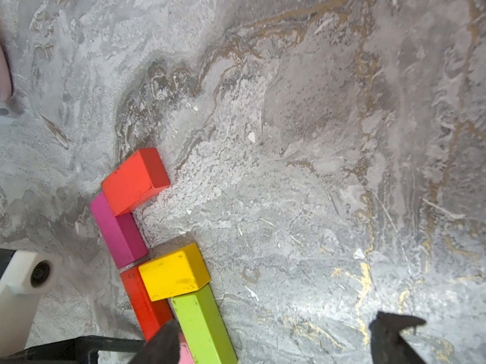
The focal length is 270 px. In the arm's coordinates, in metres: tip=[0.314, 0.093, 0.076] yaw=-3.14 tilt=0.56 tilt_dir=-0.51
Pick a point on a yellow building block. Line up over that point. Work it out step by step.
Yellow building block: pixel (173, 275)
Going straight down, the gripper lands at: (335, 258)
Offset right in the picture ≈ -0.118 m
Offset up in the picture ≈ -0.036 m
Picture right, in the arm's axes = (cos(yaw), sin(yaw)) = (cos(-3.14), sin(-3.14)) = (-1.000, -0.002)
Picture up, in the arm's axes = (-sin(yaw), cos(yaw)) = (0.002, -1.000)
Move = offset right × picture right + offset up × picture up = -0.118 × (-1.000, -0.002) + (-0.036) × (0.002, -1.000) = (0.118, 0.036) m
Goal = tip + move = (0.314, 0.093) + (0.118, 0.036) = (0.432, 0.129) m
Distance to move = √(0.118² + 0.036²) = 0.123 m
Lined up before the move (within 0.02 m)? 0.123 ≥ 0.02, so no
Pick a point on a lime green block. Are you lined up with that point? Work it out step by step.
Lime green block: pixel (203, 325)
Going straight down, the gripper lands at: (335, 258)
Offset right in the picture ≈ -0.091 m
Offset up in the picture ≈ -0.065 m
Picture right, in the arm's axes = (cos(yaw), sin(yaw)) = (cos(-3.14), sin(-3.14)) = (-1.000, -0.002)
Picture up, in the arm's axes = (-sin(yaw), cos(yaw)) = (0.002, -1.000)
Move = offset right × picture right + offset up × picture up = -0.091 × (-1.000, -0.002) + (-0.065) × (0.002, -1.000) = (0.091, 0.065) m
Goal = tip + move = (0.314, 0.093) + (0.091, 0.065) = (0.405, 0.158) m
Distance to move = √(0.091² + 0.065²) = 0.112 m
Lined up (within 0.02 m)? 0.112 ≥ 0.02, so no
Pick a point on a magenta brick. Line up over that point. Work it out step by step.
Magenta brick: pixel (120, 230)
Going straight down, the gripper lands at: (335, 258)
Offset right in the picture ≈ -0.176 m
Offset up in the picture ≈ -0.013 m (as if seen from straight overhead; perspective puts the point's pixel above the landing spot)
Picture right, in the arm's axes = (cos(yaw), sin(yaw)) = (cos(-3.14), sin(-3.14)) = (-1.000, -0.002)
Picture up, in the arm's axes = (-sin(yaw), cos(yaw)) = (0.002, -1.000)
Move = offset right × picture right + offset up × picture up = -0.176 × (-1.000, -0.002) + (-0.013) × (0.002, -1.000) = (0.176, 0.013) m
Goal = tip + move = (0.314, 0.093) + (0.176, 0.013) = (0.490, 0.106) m
Distance to move = √(0.176² + 0.013²) = 0.176 m
Lined up before the move (within 0.02 m)? 0.176 ≥ 0.02, so no
